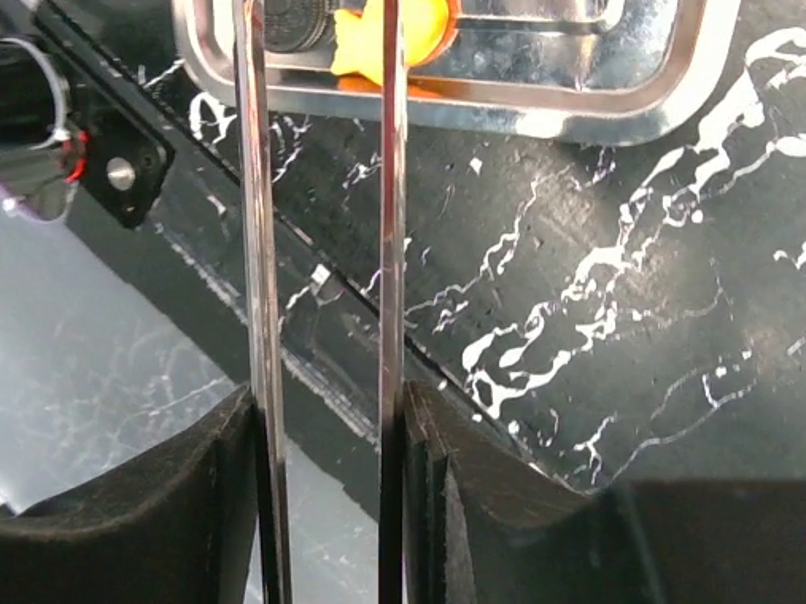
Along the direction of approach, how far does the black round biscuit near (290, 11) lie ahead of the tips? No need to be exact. 22 cm
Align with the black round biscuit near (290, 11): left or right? Left
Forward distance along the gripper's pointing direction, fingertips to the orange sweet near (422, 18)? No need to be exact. 19 cm
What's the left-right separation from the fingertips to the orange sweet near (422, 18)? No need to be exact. Right: 3 cm
